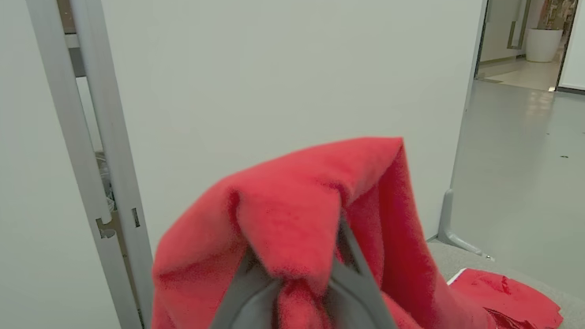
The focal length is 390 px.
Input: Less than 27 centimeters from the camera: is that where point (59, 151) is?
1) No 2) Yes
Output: 1) No
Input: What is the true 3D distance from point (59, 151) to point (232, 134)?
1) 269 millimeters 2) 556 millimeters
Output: 1) 269 millimeters
